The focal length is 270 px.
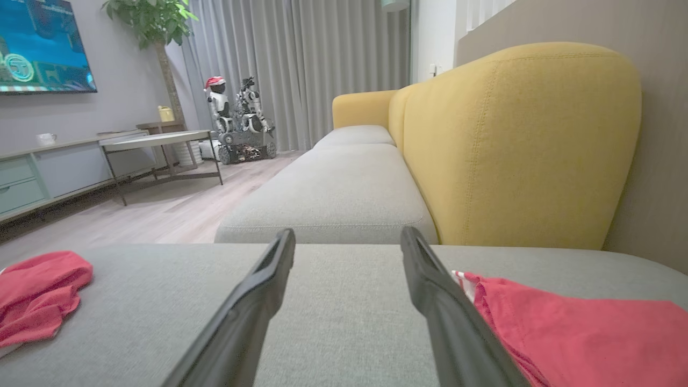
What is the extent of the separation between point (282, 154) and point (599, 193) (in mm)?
3443

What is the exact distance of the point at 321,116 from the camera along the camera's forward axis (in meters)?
3.649

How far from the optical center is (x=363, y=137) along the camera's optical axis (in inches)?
72.86

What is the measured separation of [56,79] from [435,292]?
312.0 centimetres

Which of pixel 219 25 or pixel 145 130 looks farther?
pixel 219 25

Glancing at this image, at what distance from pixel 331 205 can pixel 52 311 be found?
505 millimetres

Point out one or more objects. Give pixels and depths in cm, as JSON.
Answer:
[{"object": "red cloth", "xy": [580, 332], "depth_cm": 20.5}, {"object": "low table", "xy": [162, 143], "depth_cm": 191.4}]

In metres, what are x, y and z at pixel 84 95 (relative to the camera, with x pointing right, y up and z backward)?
(-2.252, 1.036, -2.180)

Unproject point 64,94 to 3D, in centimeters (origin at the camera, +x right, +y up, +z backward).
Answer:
(-227.4, 97.8, -202.7)

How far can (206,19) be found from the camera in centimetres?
330.8

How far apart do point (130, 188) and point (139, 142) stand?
82.5 cm

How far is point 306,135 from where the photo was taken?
12.344 feet

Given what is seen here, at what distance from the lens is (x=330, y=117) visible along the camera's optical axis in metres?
3.645

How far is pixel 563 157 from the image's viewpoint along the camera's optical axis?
0.448m

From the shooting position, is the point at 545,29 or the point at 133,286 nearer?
the point at 133,286

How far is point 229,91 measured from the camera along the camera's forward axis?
3.608 metres

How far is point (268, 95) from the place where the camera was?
3595 mm

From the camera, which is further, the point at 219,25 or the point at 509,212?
the point at 219,25
